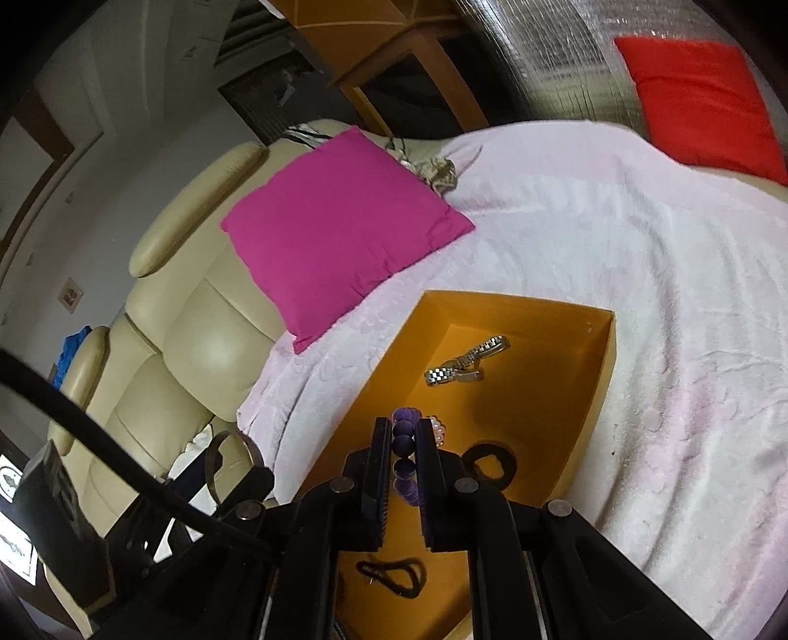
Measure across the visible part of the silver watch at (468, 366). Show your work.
Real size ≈ 8.8 cm
Endpoints: (430, 386), (509, 345)
Apparent size = √((509 - 430)² + (386 - 345)²) = 89 px
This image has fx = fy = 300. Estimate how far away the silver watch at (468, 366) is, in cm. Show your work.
Depth = focal length · real size / apparent size = 300 · 8.8 / 89 = 29.7 cm
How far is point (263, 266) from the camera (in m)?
0.505
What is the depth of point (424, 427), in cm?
11.6
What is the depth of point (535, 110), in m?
0.647
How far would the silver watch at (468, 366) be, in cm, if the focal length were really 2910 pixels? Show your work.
Depth = focal length · real size / apparent size = 2910 · 8.8 / 89 = 287.7 cm
